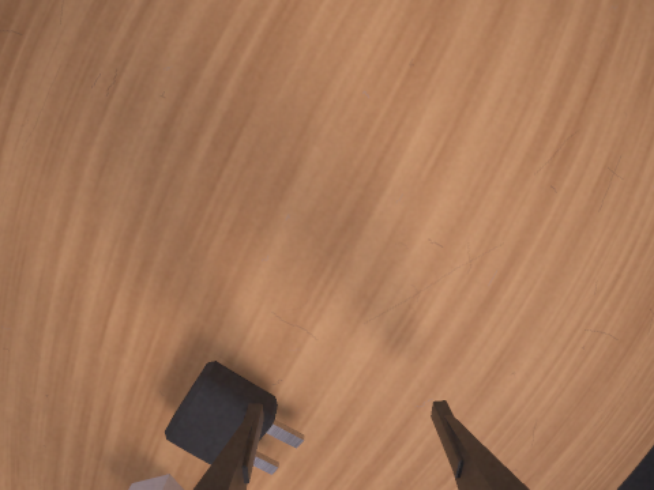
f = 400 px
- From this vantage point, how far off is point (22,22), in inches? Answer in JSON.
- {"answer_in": 5.2}
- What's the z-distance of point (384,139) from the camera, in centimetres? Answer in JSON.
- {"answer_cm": 14.8}
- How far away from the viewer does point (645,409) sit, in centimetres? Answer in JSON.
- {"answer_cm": 18.0}
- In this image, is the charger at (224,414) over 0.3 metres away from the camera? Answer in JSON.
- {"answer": false}
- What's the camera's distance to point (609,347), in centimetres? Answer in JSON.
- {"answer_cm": 16.9}
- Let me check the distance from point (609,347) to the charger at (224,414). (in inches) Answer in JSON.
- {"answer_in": 7.5}
